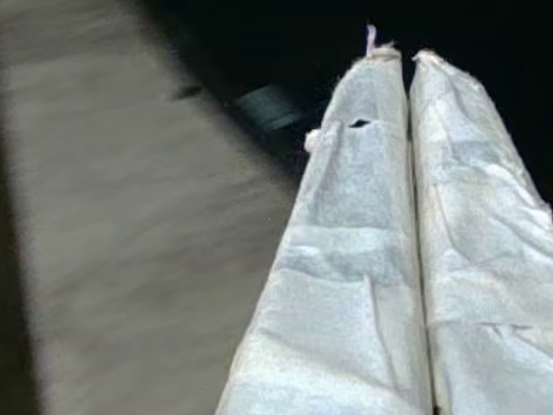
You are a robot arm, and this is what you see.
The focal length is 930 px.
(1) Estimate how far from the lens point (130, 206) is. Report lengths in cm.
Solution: 90.9cm
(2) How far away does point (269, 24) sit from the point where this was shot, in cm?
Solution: 43.5cm
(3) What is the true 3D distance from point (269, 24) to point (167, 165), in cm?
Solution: 51.9cm
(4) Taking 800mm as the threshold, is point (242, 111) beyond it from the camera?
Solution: No
